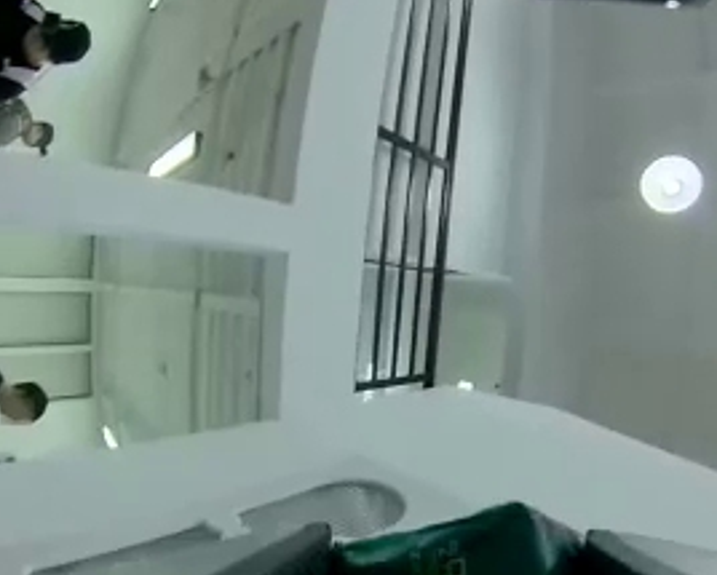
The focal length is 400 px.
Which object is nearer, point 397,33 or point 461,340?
point 397,33

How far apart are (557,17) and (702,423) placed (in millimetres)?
3856

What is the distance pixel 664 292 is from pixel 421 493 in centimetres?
278.8

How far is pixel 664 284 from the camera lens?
2418mm

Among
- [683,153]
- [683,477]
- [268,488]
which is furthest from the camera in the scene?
[683,153]

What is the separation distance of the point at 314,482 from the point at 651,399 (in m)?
2.84

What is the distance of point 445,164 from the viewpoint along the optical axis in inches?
117.56

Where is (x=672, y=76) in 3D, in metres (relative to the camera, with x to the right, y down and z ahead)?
(2.382, -1.816, 2.491)

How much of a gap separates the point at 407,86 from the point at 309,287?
171.1cm

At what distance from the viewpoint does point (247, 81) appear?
9.785 ft

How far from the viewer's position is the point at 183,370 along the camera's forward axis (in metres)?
3.31

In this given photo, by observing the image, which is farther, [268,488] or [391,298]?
[391,298]

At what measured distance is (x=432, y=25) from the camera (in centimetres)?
286.8

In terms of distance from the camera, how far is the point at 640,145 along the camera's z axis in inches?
105.82

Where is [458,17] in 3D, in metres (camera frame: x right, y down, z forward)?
(0.720, -2.265, 3.045)

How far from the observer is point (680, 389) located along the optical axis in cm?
222.2

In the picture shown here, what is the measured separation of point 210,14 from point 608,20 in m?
3.71

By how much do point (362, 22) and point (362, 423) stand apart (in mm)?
2159

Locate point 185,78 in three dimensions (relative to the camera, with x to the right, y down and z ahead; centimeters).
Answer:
(-176.6, -207.1, 392.8)

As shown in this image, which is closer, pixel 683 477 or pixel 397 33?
pixel 683 477

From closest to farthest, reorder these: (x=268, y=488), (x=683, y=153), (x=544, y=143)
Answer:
(x=268, y=488) < (x=683, y=153) < (x=544, y=143)

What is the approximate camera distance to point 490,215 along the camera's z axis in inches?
136.57

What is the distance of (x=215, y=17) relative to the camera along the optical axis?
3.65m
